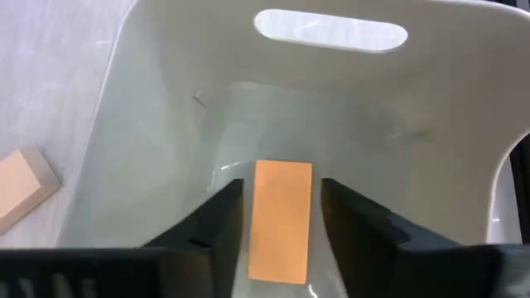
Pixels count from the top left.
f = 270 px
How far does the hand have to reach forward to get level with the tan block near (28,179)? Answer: About 4.5cm, forward only.
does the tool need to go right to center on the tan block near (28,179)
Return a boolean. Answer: False
